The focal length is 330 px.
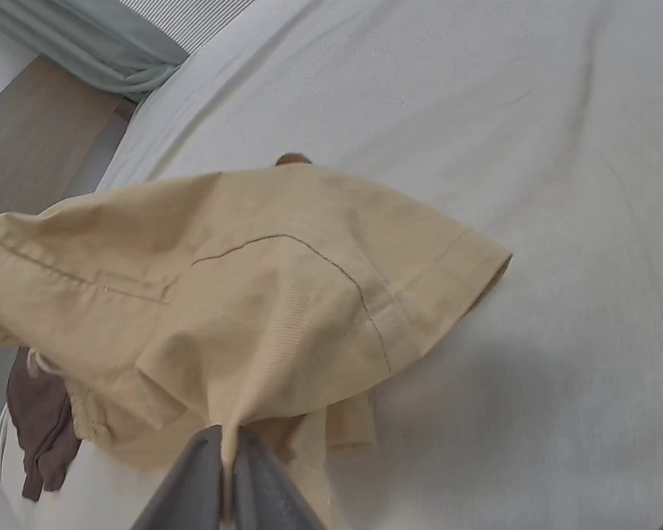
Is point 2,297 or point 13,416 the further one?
point 13,416

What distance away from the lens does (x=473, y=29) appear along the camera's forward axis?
0.853 feet

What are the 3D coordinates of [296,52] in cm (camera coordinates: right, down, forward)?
(-3.6, -31.5, 44.6)

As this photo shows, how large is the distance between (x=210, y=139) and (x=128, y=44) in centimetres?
92.4

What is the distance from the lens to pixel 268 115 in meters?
0.395

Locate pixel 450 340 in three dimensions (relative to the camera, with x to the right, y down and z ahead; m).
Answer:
(0.062, 0.038, 0.174)

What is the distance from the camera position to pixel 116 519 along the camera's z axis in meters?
0.215

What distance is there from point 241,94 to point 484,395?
0.516m

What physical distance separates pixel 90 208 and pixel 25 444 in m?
0.443

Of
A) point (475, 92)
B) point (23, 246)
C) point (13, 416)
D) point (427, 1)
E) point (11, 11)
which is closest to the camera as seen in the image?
point (23, 246)

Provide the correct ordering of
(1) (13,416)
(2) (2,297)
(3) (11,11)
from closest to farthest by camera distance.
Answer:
(2) (2,297), (1) (13,416), (3) (11,11)

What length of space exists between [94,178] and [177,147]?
2.169ft

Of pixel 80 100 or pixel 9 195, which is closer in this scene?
pixel 9 195

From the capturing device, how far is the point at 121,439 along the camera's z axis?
0.801 ft

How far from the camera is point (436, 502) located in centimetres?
13.8

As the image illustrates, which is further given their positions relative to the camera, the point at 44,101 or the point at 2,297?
the point at 44,101

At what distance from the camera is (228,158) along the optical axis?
1.318 ft

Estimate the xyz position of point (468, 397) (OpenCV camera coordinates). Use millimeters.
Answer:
(68, 62, 156)

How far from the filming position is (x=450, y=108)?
0.239 meters

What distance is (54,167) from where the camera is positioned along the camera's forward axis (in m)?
0.803

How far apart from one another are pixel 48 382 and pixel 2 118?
96.5 centimetres

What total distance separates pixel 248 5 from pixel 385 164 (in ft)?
3.892

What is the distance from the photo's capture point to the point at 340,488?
16.1cm
